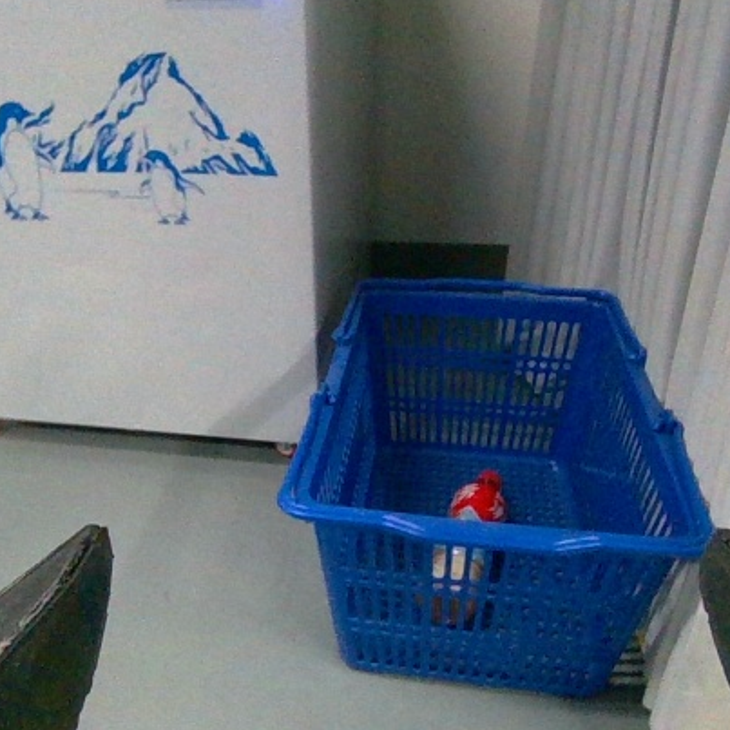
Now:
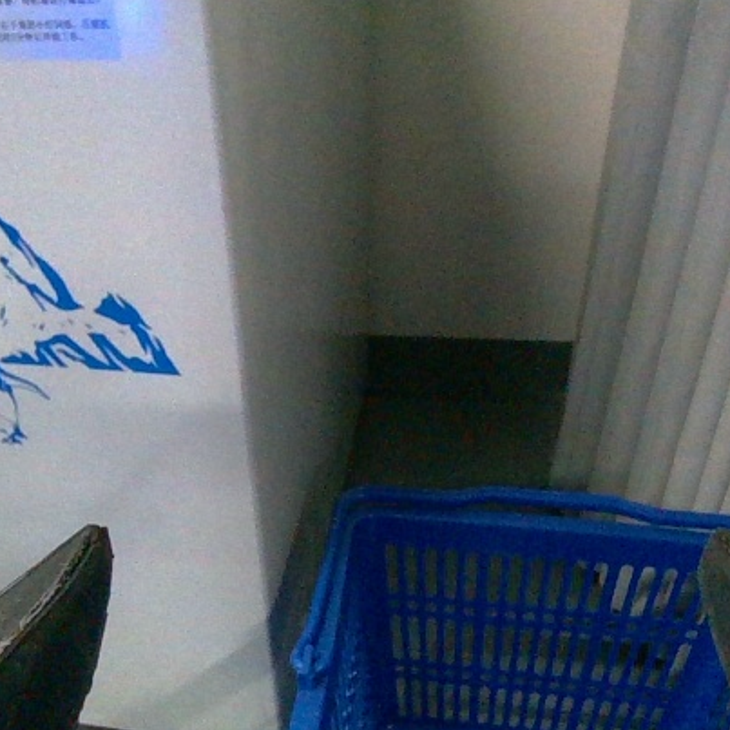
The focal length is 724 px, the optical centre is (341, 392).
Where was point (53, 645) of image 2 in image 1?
on the gripper
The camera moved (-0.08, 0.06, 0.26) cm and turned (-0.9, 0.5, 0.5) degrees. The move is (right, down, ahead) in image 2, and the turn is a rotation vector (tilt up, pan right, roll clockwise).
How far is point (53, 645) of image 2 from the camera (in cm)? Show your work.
Same point in image 1: it moves with the camera, so can't triangulate
Depth by eye ≈ 8.1 cm
